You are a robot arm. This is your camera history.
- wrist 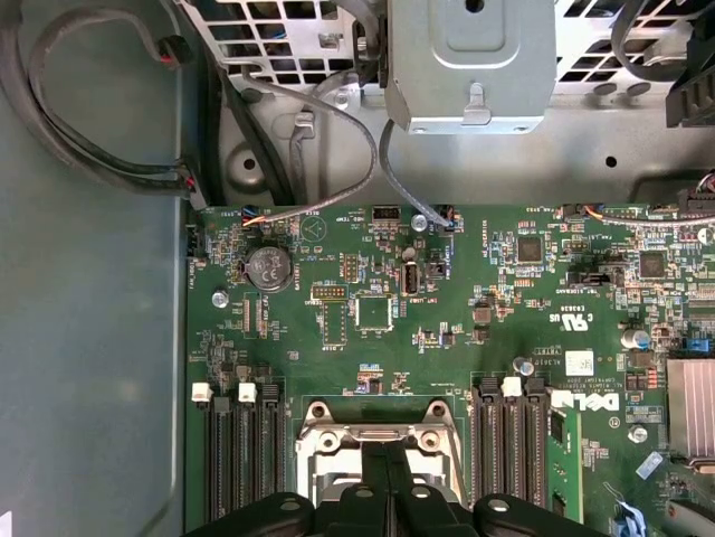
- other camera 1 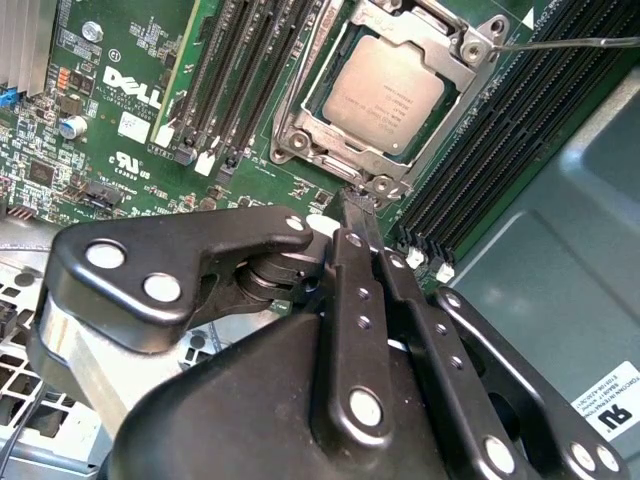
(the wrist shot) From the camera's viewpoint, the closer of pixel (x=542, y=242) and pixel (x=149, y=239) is pixel (x=149, y=239).
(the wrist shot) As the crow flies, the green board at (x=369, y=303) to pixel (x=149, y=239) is 9.9 cm.
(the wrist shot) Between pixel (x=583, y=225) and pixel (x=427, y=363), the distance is 9.9 cm.
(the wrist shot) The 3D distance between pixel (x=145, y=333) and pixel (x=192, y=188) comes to 6.6 cm.
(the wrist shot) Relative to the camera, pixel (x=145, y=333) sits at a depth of 17.7 cm.
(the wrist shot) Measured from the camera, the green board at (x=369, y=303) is 20.8 cm away.
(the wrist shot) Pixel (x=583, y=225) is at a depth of 20.8 cm.
